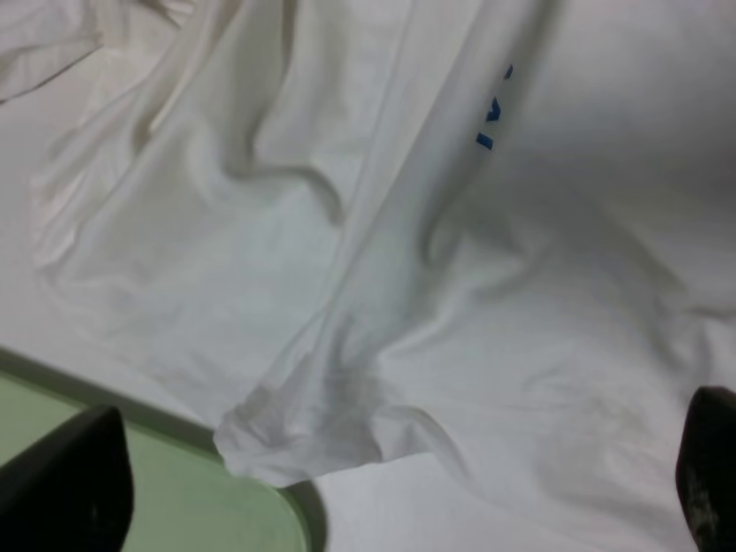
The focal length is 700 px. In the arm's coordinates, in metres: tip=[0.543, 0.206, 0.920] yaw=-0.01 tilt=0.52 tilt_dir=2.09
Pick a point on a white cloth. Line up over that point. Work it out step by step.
White cloth: at (524, 321)
Going straight down, the gripper lands at: (494, 368)
Offset right in the image ≈ 0.012 m
Offset up in the image ≈ 0.019 m
Image right, in the arm's axes = (cos(yaw), sin(yaw)) = (cos(-0.01), sin(-0.01)) = (1.000, -0.010)
Image up, in the arm's axes = (-sin(yaw), cos(yaw)) = (0.010, 1.000)
Move = offset right * image right + offset up * image up = 0.012 * (1.000, -0.010) + 0.019 * (0.010, 1.000) = (0.012, 0.019) m
New position = tip + move = (0.543, 0.206) + (0.012, 0.019) = (0.555, 0.225) m
Distance to move = sqrt(0.012^2 + 0.019^2) = 0.022 m
Lined up to begin with (within 0.02 m)? 0.022 >= 0.02, so no
